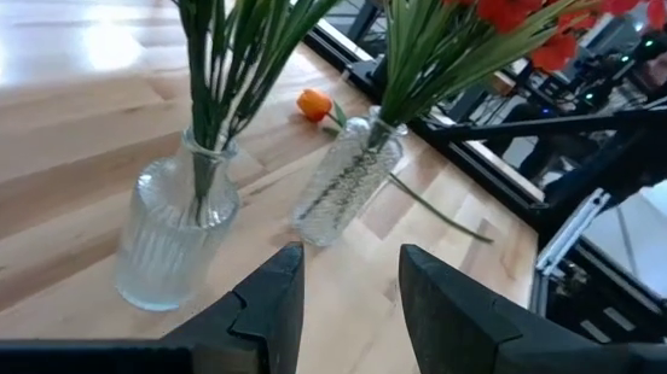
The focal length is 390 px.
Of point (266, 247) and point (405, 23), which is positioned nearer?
point (405, 23)

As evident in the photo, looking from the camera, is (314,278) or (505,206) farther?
(505,206)

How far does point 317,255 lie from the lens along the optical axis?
0.358 meters

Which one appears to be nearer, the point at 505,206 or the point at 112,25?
the point at 112,25

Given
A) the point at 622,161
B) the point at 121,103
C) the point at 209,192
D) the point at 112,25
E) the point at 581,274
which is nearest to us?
the point at 209,192

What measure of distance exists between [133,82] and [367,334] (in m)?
0.339

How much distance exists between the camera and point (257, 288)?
0.075m

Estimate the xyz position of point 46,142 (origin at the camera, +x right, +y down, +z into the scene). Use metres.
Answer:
(-0.223, -0.034, 0.295)

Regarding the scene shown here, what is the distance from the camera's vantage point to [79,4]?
450mm

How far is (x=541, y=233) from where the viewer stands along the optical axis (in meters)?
0.636

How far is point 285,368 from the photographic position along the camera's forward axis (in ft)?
0.259

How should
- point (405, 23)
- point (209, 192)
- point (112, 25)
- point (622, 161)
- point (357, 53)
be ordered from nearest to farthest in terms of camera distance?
point (209, 192)
point (405, 23)
point (112, 25)
point (622, 161)
point (357, 53)

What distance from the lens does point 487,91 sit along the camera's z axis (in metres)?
1.586

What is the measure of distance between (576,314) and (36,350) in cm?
76.9

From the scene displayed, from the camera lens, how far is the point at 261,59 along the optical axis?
18.1cm

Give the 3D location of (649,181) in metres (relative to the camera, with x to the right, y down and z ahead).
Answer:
(0.439, -0.007, 0.552)

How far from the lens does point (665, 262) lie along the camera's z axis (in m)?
3.498

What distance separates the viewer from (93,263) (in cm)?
24.8

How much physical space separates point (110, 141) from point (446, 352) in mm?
339

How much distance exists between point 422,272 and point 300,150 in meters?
0.389

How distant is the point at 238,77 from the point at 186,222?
8.3 centimetres

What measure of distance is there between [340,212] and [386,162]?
0.064 meters

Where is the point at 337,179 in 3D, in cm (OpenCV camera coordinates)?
(0.3, -0.6, 33.0)
